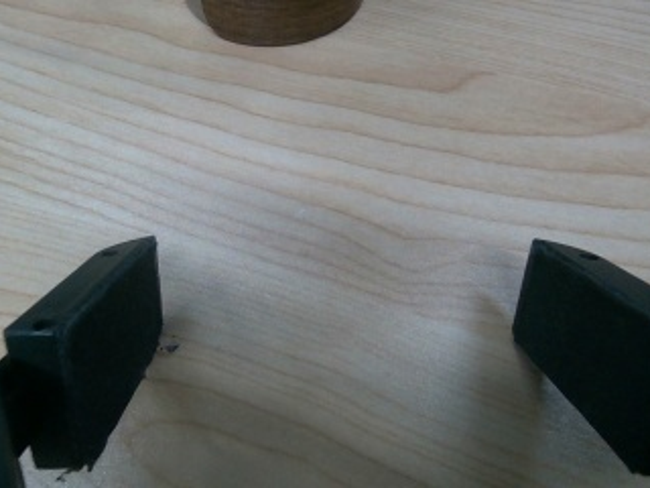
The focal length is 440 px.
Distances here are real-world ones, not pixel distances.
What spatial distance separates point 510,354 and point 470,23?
0.113 m

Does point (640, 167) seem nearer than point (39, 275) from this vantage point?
No

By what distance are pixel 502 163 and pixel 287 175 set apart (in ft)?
0.197

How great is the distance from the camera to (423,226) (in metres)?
0.116

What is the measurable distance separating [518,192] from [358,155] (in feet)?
0.145

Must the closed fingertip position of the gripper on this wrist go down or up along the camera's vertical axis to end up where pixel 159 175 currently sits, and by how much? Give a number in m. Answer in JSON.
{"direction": "up", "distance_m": 0.025}

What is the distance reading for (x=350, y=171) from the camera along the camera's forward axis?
122mm

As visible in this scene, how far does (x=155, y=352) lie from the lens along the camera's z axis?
0.317 ft

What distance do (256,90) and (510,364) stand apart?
0.103 metres

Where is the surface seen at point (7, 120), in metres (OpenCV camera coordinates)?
(-0.095, -0.037, 0.125)

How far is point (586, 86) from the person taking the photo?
0.465 feet

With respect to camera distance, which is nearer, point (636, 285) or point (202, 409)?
point (636, 285)

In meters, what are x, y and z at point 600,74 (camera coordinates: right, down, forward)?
(0.086, -0.053, 0.144)

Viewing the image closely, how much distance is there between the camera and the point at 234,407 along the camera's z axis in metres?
0.093

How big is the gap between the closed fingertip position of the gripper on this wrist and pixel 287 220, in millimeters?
16

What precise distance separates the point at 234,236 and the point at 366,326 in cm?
4.0

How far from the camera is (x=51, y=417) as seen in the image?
0.058m

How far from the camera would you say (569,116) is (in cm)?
13.6

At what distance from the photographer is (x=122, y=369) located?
0.072 meters

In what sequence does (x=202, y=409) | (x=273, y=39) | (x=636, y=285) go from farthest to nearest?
(x=273, y=39) → (x=202, y=409) → (x=636, y=285)

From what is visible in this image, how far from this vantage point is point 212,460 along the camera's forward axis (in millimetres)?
88

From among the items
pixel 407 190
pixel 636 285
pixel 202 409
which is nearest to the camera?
pixel 636 285

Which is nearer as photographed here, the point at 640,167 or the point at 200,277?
the point at 200,277

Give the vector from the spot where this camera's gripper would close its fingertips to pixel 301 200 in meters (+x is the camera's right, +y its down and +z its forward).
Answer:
(-0.007, -0.018, 0.005)

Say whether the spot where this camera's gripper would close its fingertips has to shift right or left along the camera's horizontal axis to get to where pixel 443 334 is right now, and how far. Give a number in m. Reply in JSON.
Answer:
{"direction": "right", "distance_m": 0.026}

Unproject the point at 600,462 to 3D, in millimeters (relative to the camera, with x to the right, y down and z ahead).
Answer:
(55, 44, 93)
